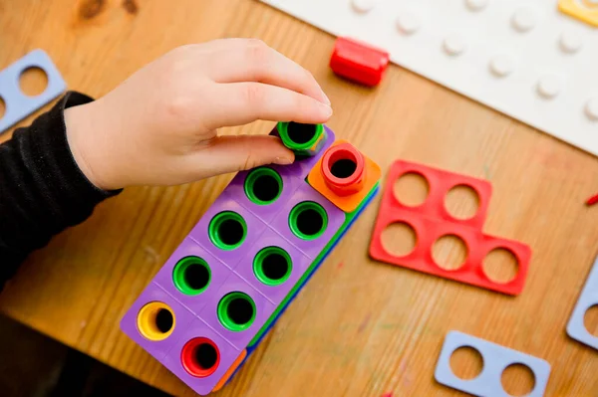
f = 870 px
the red plastic peg at (359, 61) width estimate (mm)	14
the red plastic shape with holes at (442, 226) ↔ the gray plastic piece with holes at (583, 307) distance (mm)	60
bigger of the red plastic peg at (359, 61) and the red plastic shape with holes at (442, 226)	red plastic shape with holes
